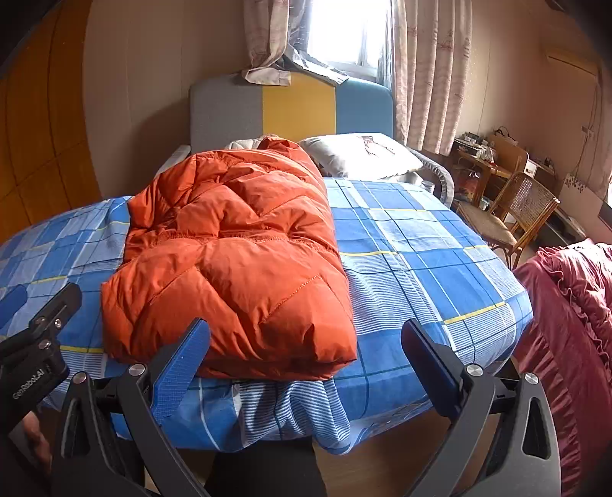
* **the point at 264,347 distance from lens:** 150mm
* **camera range to the point at 199,405:** 178mm
* **the point at 318,103 observed depth:** 1001mm
